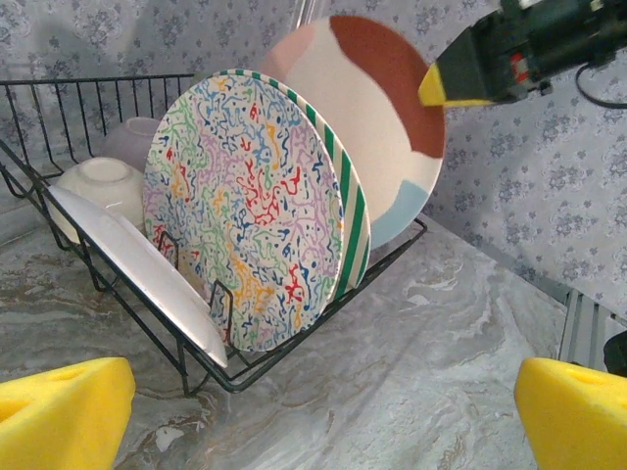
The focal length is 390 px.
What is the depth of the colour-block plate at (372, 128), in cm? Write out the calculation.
True size: about 21.4 cm
Edges: (315, 21), (426, 200)
Size in pixels = sqrt((426 - 315)^2 + (200 - 21)^2) = 211 px
Depth = focal length * true size / size in pixels = 390 * 21.4 / 211 = 39.6 cm
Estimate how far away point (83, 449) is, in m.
0.08
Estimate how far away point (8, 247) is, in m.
0.41
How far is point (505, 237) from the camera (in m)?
0.75
